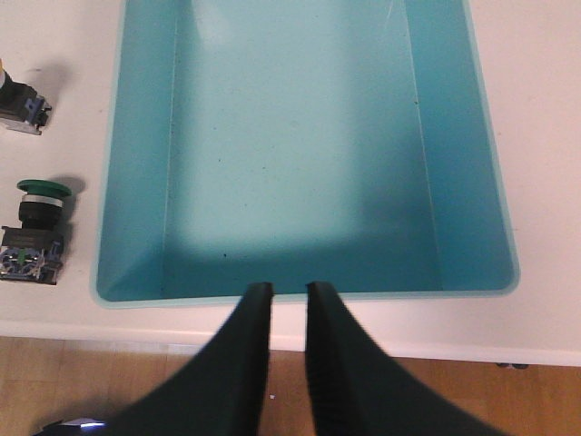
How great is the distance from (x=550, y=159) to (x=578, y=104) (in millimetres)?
62

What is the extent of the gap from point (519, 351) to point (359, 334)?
0.991ft

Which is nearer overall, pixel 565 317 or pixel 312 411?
pixel 312 411

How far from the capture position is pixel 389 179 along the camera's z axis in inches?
14.41

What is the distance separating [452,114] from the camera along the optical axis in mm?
319

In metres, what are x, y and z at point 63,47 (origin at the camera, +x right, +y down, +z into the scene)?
(-0.203, -0.144, 0.408)

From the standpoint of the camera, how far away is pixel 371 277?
0.343m

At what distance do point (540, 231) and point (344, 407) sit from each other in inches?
13.94

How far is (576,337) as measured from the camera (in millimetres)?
335

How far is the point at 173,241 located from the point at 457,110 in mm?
231

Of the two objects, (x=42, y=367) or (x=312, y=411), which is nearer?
(x=312, y=411)

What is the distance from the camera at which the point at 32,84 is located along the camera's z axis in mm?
397

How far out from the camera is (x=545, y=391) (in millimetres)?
969

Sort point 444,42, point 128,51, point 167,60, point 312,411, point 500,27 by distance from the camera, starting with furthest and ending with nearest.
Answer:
point 500,27, point 167,60, point 444,42, point 128,51, point 312,411

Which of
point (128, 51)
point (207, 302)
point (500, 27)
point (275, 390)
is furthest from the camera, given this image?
point (275, 390)

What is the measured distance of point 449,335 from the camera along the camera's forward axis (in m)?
0.334

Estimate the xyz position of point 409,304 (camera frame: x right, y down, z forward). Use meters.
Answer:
(0.093, 0.074, 0.341)

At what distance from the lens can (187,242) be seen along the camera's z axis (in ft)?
1.154

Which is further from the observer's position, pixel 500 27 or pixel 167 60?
pixel 500 27

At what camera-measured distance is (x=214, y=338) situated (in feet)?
0.278

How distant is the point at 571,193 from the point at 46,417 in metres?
1.112

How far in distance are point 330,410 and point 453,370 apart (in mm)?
1032

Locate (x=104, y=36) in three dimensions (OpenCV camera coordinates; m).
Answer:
(-0.167, -0.156, 0.412)
